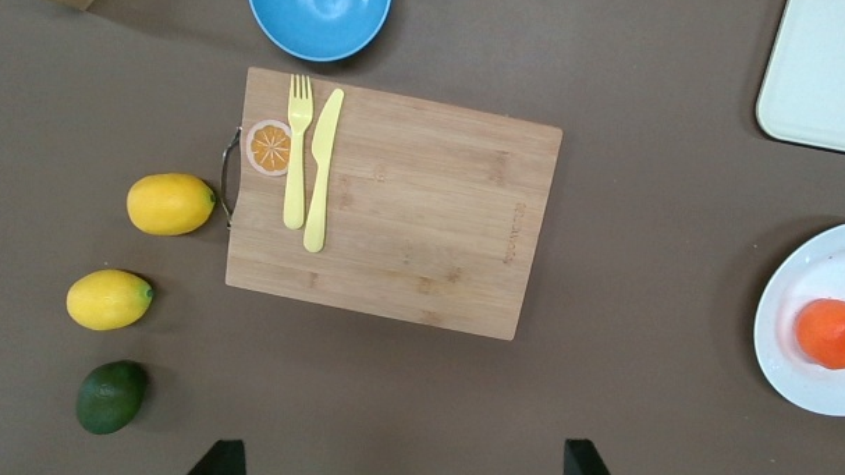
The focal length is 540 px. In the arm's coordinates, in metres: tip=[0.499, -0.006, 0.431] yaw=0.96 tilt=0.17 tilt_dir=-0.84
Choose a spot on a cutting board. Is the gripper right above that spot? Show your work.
Cutting board: pixel (440, 185)
Spot straight below the gripper: (445, 204)
Offset right in the image ~ -0.004 m
Offset up in the image ~ 0.020 m
Image right, in the arm's axes = (cos(yaw), sin(yaw)) = (cos(0.96), sin(0.96)) = (0.574, 0.819)
Image up, in the arm's axes = (-sin(yaw), cos(yaw)) = (-0.819, 0.574)
Move = offset right * image right + offset up * image up = -0.004 * (0.574, 0.819) + 0.020 * (-0.819, 0.574) = (-0.019, 0.008) m
Target = tip + move = (0.499, -0.006) + (-0.019, 0.008) = (0.480, 0.002) m
Length of the move = sqrt((-0.019)**2 + 0.008**2) = 0.021 m
Lined up (within 0.02 m)? 0.021 >= 0.02, so no
